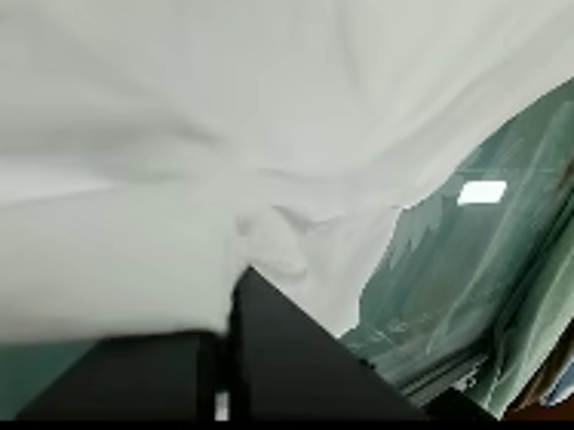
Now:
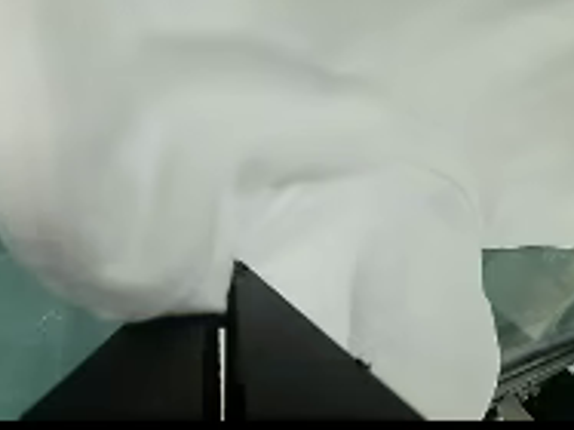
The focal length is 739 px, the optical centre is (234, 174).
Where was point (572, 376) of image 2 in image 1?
[461, 394]
